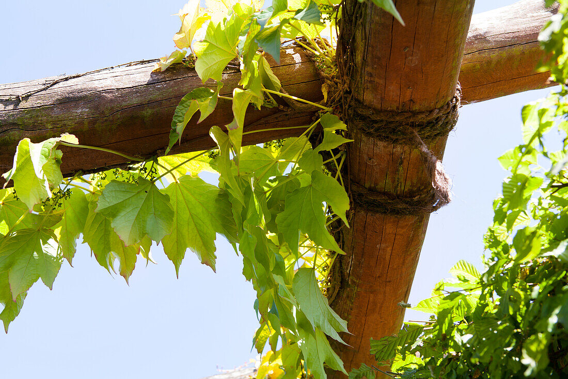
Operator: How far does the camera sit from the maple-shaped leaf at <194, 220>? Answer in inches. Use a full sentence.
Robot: The distance between the lens and the maple-shaped leaf at <194, 220> is 28.0 inches.
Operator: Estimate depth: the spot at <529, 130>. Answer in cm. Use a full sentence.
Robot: Along the camera's viewing axis, the spot at <529, 130> is 42.1 centimeters out.
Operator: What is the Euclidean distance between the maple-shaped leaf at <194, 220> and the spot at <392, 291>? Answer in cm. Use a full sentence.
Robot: The real-world distance between the maple-shaped leaf at <194, 220> and the spot at <392, 291> is approximately 34.7 centimeters.
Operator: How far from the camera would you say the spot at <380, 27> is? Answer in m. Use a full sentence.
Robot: The estimated depth of the spot at <380, 27> from the camera is 0.534 meters.
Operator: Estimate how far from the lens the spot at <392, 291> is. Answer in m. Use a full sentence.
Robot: The z-distance from the camera to the spot at <392, 291> is 0.835 meters.
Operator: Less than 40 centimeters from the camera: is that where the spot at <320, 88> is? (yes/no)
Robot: No
